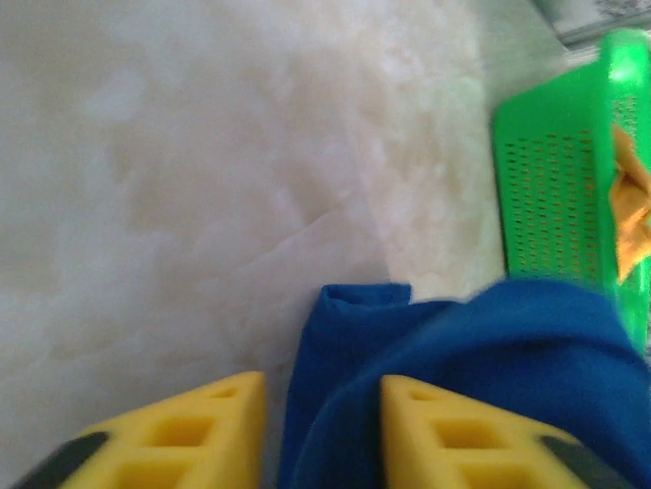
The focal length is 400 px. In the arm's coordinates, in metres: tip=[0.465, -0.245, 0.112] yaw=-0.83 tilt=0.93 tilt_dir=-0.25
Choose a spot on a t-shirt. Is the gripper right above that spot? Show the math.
T-shirt: pixel (488, 357)
Going straight down, the gripper lands at: (322, 394)
Error right in the picture ≈ 0.021 m
Error up in the picture ≈ 0.010 m
Picture right, in the arm's axes = (cos(yaw), sin(yaw)) = (cos(-0.83), sin(-0.83)) = (0.675, -0.738)
Picture up, in the arm's axes = (-sin(yaw), cos(yaw)) = (0.738, 0.675)
Move = error right · picture right + error up · picture up = 0.021 · (0.675, -0.738) + 0.010 · (0.738, 0.675) = (0.022, -0.009) m
Goal = tip + move = (0.465, -0.245) + (0.022, -0.009) = (0.487, -0.254) m
Distance to move = √(0.022² + (-0.009)²) = 0.024 m
Lined up (within 0.02 m)? 0.024 ≥ 0.02, so no
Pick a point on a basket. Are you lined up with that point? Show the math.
Basket: pixel (554, 173)
Going straight down, the gripper lands at: (322, 394)
Error right in the picture ≈ 0.310 m
Error up in the picture ≈ 0.099 m
Picture right, in the arm's axes = (cos(yaw), sin(yaw)) = (cos(-0.83), sin(-0.83)) = (0.675, -0.738)
Picture up, in the arm's axes = (-sin(yaw), cos(yaw)) = (0.738, 0.675)
Move = error right · picture right + error up · picture up = 0.310 · (0.675, -0.738) + 0.099 · (0.738, 0.675) = (0.282, -0.162) m
Goal = tip + move = (0.465, -0.245) + (0.282, -0.162) = (0.747, -0.407) m
Distance to move = √(0.282² + (-0.162)²) = 0.325 m
Lined up (within 0.02 m)? 0.325 ≥ 0.02, so no
